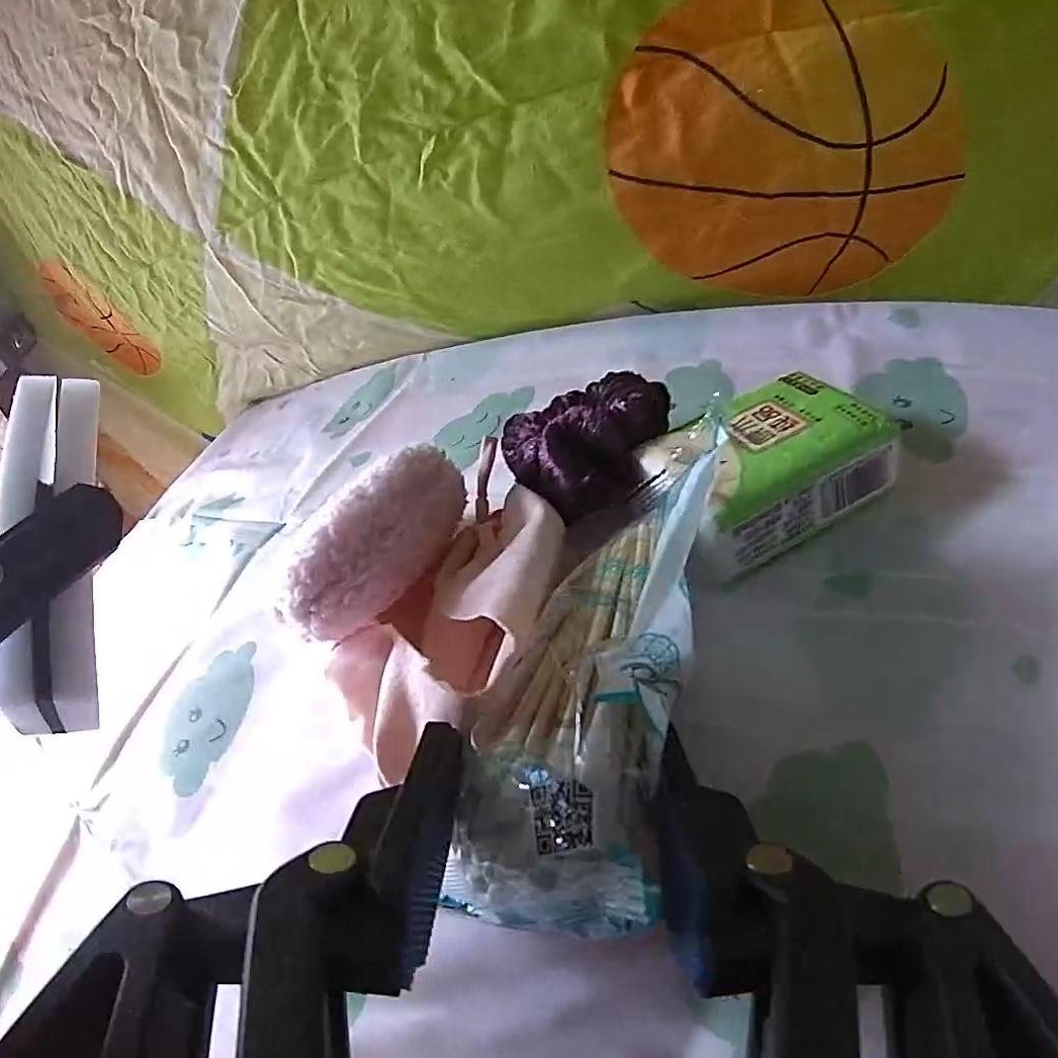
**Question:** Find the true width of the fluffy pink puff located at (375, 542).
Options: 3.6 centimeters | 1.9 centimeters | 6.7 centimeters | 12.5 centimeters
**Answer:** 3.6 centimeters

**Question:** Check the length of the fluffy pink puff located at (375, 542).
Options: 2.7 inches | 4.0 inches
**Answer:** 2.7 inches

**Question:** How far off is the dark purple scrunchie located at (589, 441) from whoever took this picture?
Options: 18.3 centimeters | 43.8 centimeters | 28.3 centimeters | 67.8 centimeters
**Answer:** 18.3 centimeters

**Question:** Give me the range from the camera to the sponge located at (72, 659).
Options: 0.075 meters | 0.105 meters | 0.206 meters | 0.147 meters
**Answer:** 0.105 meters

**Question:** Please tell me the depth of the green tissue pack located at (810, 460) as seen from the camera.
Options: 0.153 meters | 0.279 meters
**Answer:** 0.153 meters

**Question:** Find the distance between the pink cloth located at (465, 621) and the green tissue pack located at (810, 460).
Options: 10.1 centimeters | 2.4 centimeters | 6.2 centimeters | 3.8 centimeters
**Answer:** 10.1 centimeters

